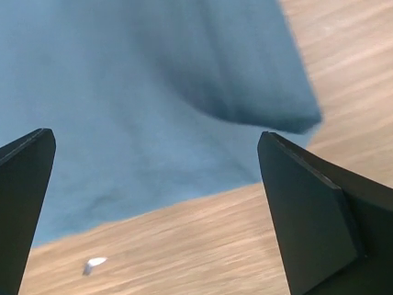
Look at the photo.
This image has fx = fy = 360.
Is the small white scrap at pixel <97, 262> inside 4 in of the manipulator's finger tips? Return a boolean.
False
